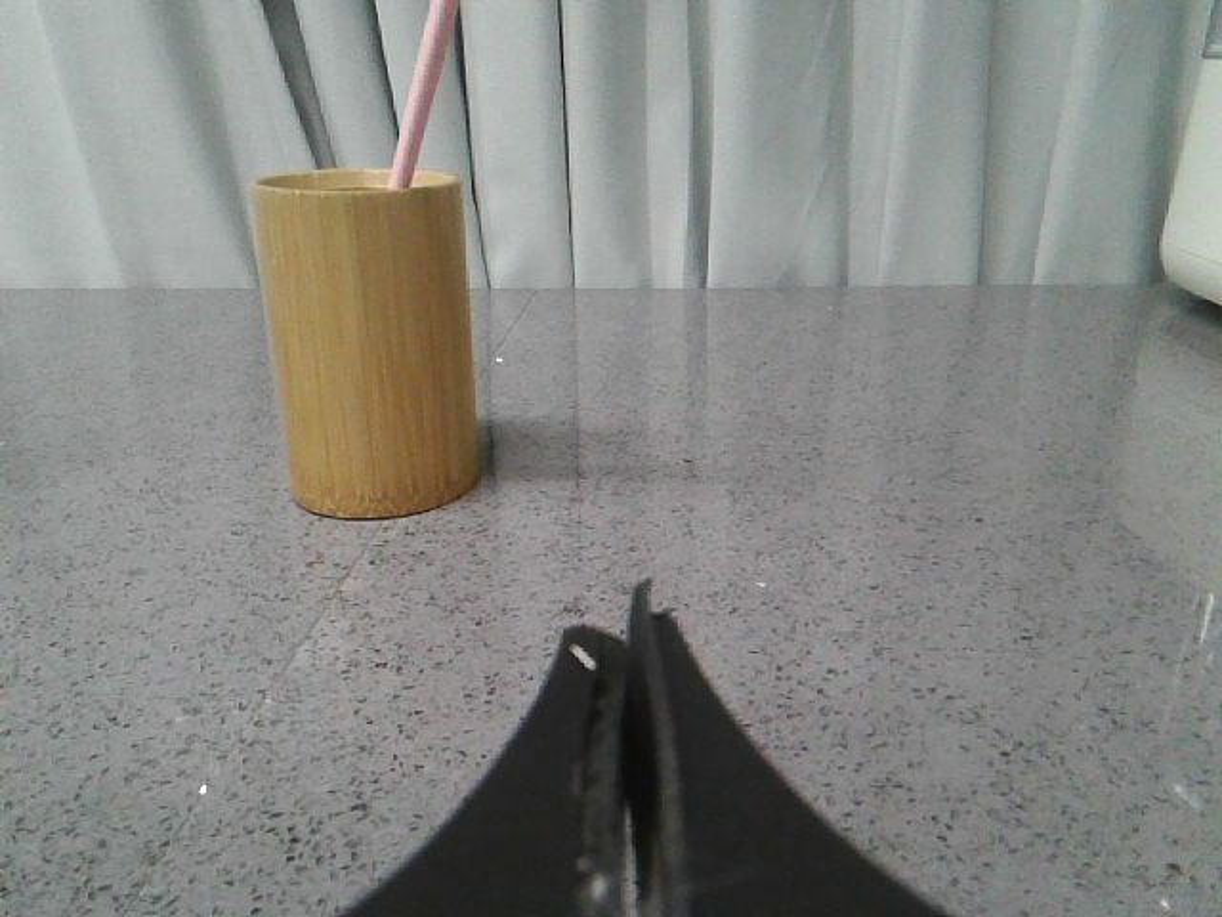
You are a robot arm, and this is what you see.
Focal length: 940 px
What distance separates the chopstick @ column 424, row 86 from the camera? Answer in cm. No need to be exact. 33 cm.
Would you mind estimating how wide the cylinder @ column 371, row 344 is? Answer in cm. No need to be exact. 8 cm.
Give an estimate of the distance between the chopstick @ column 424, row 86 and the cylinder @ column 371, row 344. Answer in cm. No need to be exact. 9 cm.
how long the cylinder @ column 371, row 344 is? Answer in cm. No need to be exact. 15 cm.
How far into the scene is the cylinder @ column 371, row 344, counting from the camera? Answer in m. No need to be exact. 0.36 m.
